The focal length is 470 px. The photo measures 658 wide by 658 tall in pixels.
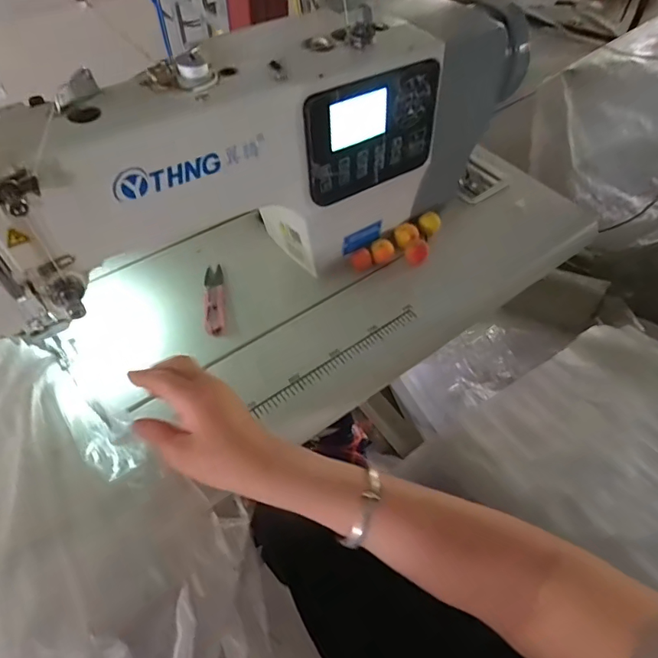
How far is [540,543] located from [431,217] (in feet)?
1.218

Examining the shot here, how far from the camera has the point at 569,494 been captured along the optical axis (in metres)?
0.675

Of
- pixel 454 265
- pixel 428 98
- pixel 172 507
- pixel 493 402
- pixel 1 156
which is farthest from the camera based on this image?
pixel 493 402

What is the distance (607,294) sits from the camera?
1041 mm

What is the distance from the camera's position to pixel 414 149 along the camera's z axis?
0.473 metres

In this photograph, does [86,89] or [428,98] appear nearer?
[86,89]

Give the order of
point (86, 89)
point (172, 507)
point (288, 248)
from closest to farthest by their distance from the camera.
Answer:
point (86, 89)
point (172, 507)
point (288, 248)

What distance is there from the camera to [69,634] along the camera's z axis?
0.317 metres

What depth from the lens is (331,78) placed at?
38.0cm

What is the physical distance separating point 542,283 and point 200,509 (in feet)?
3.156

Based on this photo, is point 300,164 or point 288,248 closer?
point 300,164

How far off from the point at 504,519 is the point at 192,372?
26.9 cm

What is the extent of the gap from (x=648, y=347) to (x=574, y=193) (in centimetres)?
76.4

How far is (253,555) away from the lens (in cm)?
42.5

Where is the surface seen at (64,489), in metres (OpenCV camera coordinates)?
(-0.213, 0.129, 0.377)

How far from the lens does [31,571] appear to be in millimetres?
332

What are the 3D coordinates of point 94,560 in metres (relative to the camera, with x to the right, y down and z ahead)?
(-0.174, 0.172, 0.348)

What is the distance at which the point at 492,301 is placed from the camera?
2.157 feet

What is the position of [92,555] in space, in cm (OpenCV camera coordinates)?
(-17.6, 16.9, 34.9)

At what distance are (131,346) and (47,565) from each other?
0.706 ft

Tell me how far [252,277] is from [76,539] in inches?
12.10

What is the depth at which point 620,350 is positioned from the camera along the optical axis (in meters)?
0.876

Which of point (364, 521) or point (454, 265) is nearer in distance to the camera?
point (364, 521)
